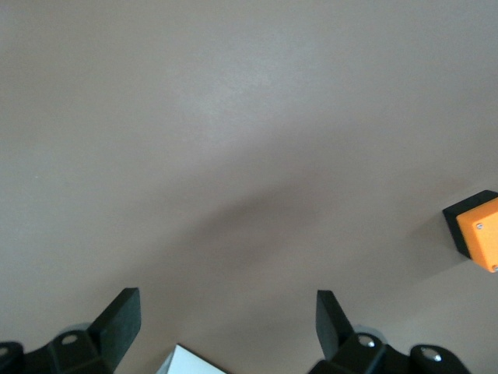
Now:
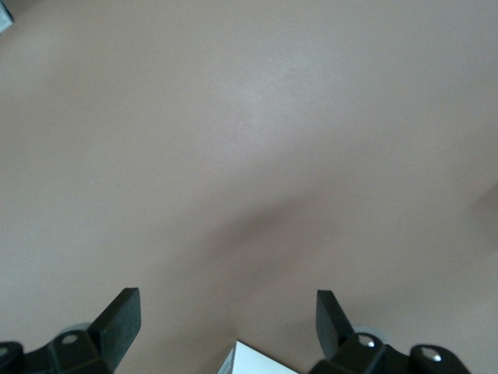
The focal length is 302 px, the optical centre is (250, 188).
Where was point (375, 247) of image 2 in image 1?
[317, 265]
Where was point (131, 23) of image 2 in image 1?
[87, 17]
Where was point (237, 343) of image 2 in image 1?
[177, 346]
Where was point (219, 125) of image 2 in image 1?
[174, 133]
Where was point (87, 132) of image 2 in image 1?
[34, 126]
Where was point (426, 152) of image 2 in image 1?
[373, 180]
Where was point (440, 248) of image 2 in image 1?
[377, 271]
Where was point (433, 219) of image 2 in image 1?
[373, 243]
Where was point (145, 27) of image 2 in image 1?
[102, 23]
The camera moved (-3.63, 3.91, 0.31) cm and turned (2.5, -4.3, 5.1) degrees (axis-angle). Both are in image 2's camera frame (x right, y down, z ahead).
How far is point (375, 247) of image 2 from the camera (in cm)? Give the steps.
In image 1: (317, 265)
Lens distortion: small
Corrected for the turn = (317, 265) rotated by (-2.5, 4.3, -5.1) degrees = (350, 273)
Parallax in y = 273 - 247 = 26 px
Pixels from centre = 273 - 188 = 85 px
Depth = (focal length × move down - pixels from centre × move ahead) / parallax = (302 × 3.91 - 85 × 0.31) / 26 = (1180.82 - 26.35) / 26 = 1154.47 / 26 = 44.4 cm
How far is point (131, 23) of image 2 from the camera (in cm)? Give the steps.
In image 1: (87, 17)
Lens distortion: small
Corrected for the turn = (87, 17) rotated by (-2.5, 4.3, -5.1) degrees = (105, 53)
Parallax in y = 53 - 23 = 30 px
Pixels from centre = 53 - 188 = -135 px
Depth = (focal length × move down - pixels from centre × move ahead) / parallax = (302 × 3.91 - (-135) × 0.31) / 30 = (1180.82 - (-41.85)) / 30 = 1222.67 / 30 = 40.8 cm
